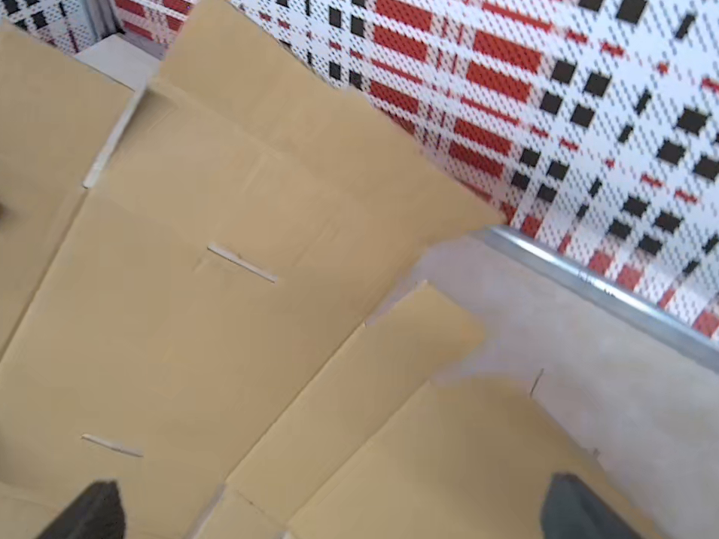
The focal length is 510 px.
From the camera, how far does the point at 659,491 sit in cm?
43.0

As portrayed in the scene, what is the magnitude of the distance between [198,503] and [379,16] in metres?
0.465

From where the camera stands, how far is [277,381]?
28.8cm

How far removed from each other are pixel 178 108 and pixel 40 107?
5.1 centimetres

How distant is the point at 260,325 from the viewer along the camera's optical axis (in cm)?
26.6

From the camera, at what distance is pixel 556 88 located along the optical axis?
1.580 ft

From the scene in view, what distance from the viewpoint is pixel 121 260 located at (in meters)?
0.229

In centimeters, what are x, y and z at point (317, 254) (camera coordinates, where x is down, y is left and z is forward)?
(-0.8, 2.1, 24.7)

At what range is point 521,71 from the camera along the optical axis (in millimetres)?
489

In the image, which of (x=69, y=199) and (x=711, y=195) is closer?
(x=69, y=199)

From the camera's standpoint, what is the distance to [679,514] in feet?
1.385

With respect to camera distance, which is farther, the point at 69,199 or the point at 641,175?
the point at 641,175

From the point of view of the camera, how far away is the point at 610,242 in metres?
0.562

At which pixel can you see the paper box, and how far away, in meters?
(189,293), 0.246 meters

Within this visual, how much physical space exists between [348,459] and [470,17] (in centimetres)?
38.8

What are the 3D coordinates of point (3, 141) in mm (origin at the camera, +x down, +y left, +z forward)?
(-47, 138, 184)

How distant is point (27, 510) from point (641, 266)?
1.872 feet

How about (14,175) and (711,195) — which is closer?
(14,175)
